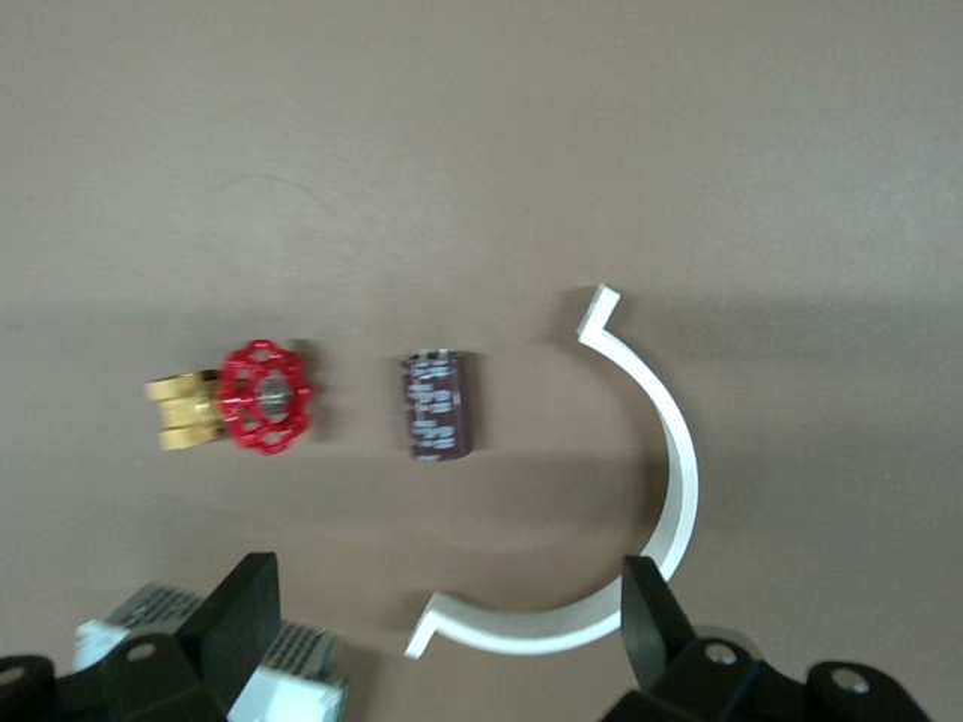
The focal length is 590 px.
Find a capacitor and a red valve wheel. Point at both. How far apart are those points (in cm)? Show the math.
Capacitor: pixel (437, 402), depth ≈ 25.9 cm
Red valve wheel: pixel (262, 390), depth ≈ 25.3 cm
Offset in the image plane ≈ 7.6 cm
Depth offset = 25.9 - 25.3 = 0.6 cm
Total distance = √(offset in the image plane² + depth offset²) = √(7.6² + 0.6²) = 7.6 cm
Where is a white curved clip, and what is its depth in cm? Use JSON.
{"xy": [566, 627], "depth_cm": 28.0}
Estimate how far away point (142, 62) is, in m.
0.271
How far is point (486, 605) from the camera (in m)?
0.302
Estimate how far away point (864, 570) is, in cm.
28.4
